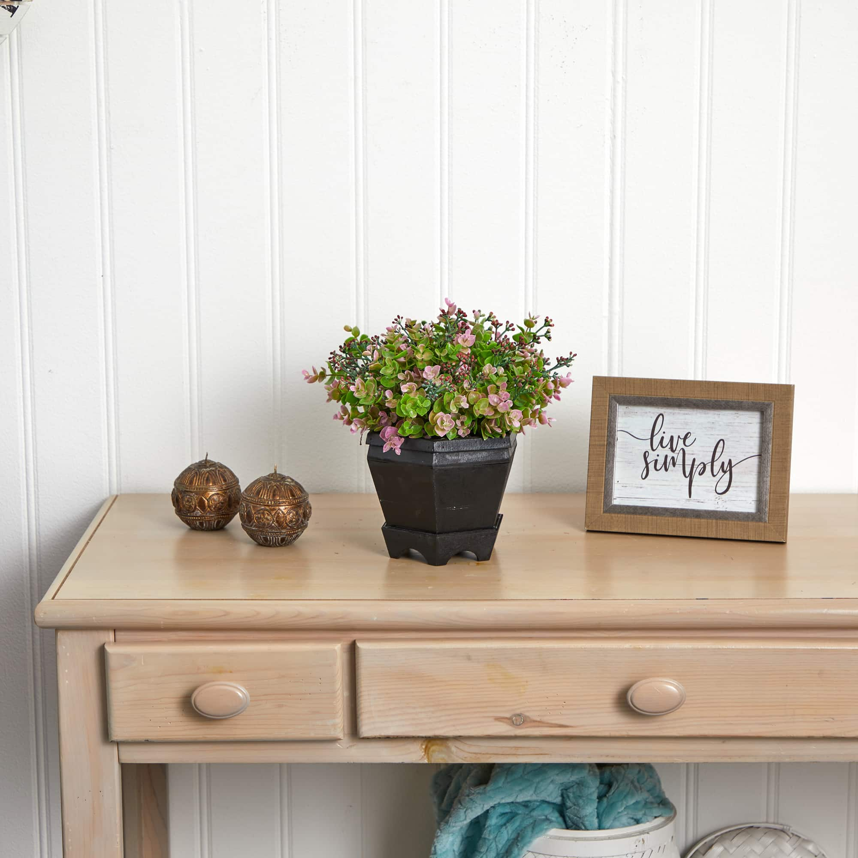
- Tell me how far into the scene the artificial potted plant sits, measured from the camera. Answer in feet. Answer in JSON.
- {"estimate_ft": 4.0}
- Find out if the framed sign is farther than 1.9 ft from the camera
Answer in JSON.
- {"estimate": true}
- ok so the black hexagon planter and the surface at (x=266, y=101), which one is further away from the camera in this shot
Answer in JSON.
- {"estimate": "surface at (x=266, y=101)"}
